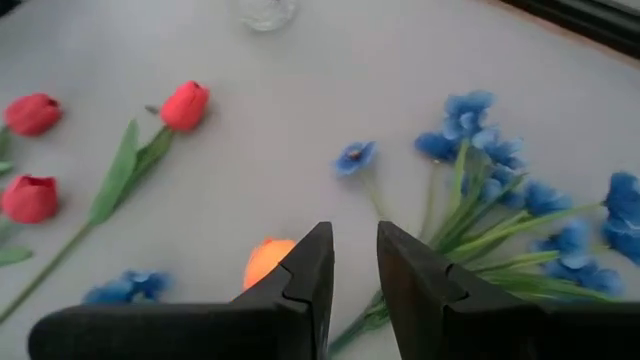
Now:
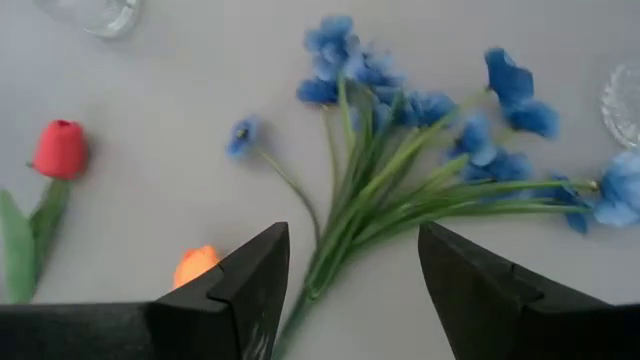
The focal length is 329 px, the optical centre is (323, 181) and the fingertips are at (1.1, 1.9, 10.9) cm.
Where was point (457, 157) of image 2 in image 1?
[546, 251]
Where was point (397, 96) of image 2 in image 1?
[515, 178]
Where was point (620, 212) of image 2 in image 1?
out of view
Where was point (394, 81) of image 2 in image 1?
[514, 163]
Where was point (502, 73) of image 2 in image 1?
[624, 196]
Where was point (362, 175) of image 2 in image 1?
[456, 235]
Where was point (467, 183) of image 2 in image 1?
[551, 278]
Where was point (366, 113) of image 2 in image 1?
[477, 182]
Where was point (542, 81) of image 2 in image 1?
out of view
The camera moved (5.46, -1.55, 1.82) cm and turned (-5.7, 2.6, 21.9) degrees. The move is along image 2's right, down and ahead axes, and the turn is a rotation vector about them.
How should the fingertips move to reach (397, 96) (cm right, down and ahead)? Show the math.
Match in image 1: (515, 178)
Lens distortion: small
With the camera's turn undone = (515, 178) rotated by (5.7, -2.6, -21.9) degrees = (478, 78)
Disparity in x = 478 − 397 = 81 px
Pixels from centre = 478 − 323 = 155 px
Depth = (focal length × move right − pixels from centre × move ahead) / disparity = (329 × 5.46 − 155 × 1.82) / 81 = (1796.34 − 282.1) / 81 = 1514.24 / 81 = 18.7 cm
Right of the camera = (x − centre x) × depth / focal length = (397 − 323) × 18.7 / 329 = 4.2 cm
Down from the camera = (y − centre y) × depth / focal length = (96 − 181) × 18.7 / 329 = -4.8 cm
Offset = (right, down, depth) − fingertips = (4.2, -4.8, 18.7) − (1.1, 1.9, 10.9) = (3.1, -6.7, 7.8) cm
Would closing now pinch that exact spot? no
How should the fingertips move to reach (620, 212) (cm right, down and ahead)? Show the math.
Match in image 1: out of view, so can't triangulate
Estimated depth ≈ 15.5 cm
Right of the camera ≈ 14.2 cm
Down from the camera ≈ 1.5 cm
Offset = (right, down, depth) − fingertips = (14.2, 1.5, 15.5) − (1.1, 1.9, 10.9) = (13.1, -0.4, 4.6) cm
Would closing now pinch that exact spot? no
